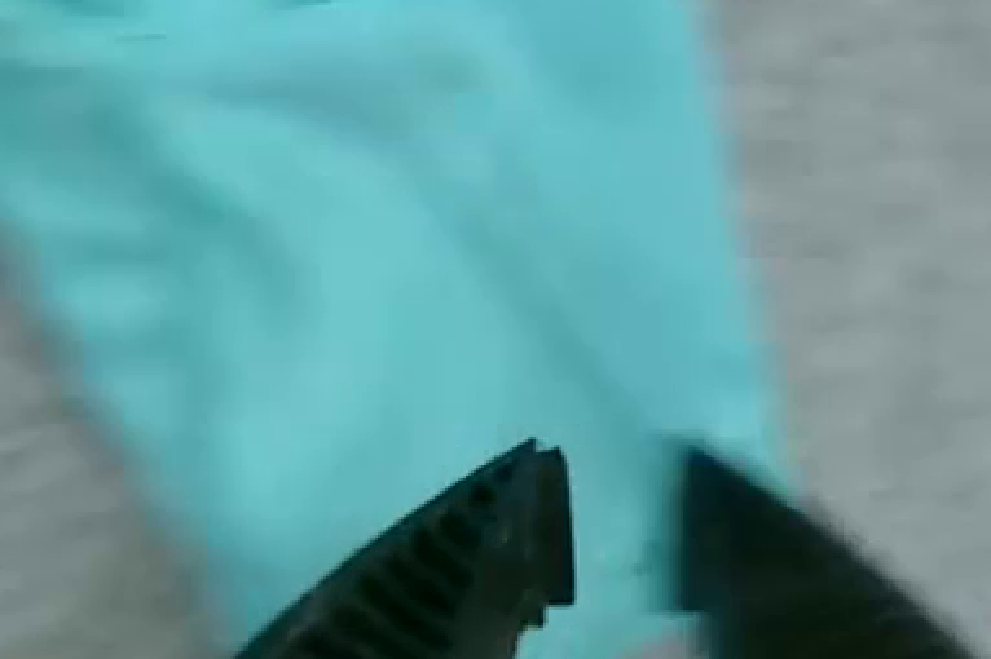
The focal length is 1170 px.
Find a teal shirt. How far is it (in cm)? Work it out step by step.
Pixel: (355, 197)
Endpoints: (6, 249), (716, 107)
Apparent span = √((716 − 6)² + (249 − 107)²) = 724 px
True span ≈ 12.1 cm
Distance from the camera = focal length × true span / apparent span = 1170 × 12.1 / 724 = 19.6 cm
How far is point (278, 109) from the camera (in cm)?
17.4
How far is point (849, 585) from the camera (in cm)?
10.1
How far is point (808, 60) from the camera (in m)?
0.235
